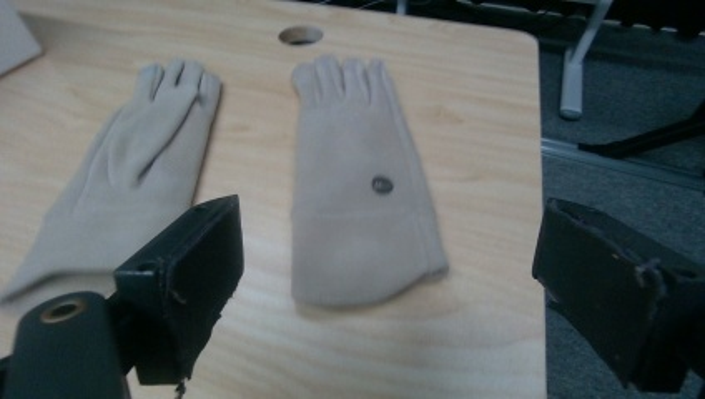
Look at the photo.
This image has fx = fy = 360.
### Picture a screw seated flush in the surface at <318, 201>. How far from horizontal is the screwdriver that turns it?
83 deg

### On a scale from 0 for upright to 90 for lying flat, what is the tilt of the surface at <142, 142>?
78 deg

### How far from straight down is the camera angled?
41 deg

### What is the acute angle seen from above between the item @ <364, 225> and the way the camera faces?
6 deg

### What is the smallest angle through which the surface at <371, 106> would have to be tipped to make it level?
16 deg

